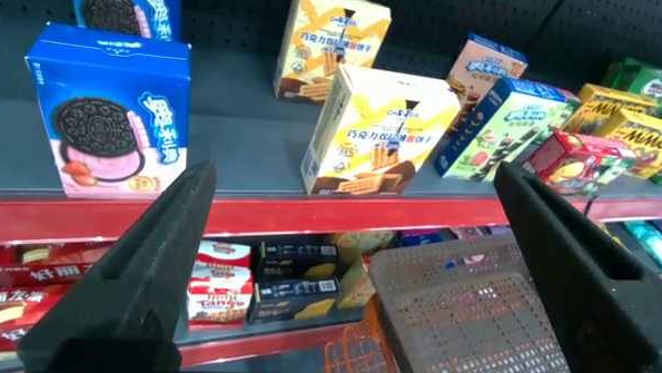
**The red shelf rail at (256, 208) is how far from the camera? Reply in plain English.**
About 14.3 in.

**how about pixel (393, 292), is it farther than 8.7 in from the camera
Answer yes or no.**
yes

**Say how far the red shelf rail at (256, 208) is from pixel (577, 284). Reply in plain English.**
Estimated: 12.2 in.

**does pixel (220, 74) sit further than 10 in away from the lens
Answer yes or no.**
yes

**How far is pixel (78, 100) located from pixel (220, 74)? Reply in plain English.**
Close to 10.7 in.

**Camera-wise, pixel (78, 100) or pixel (619, 159), which is closer? Reply in plain English.**
Pixel (78, 100) is the nearer one.

**Tell me the distance from the viewpoint to pixel (78, 162). Reply in plain English.**
Roughly 10.5 in.

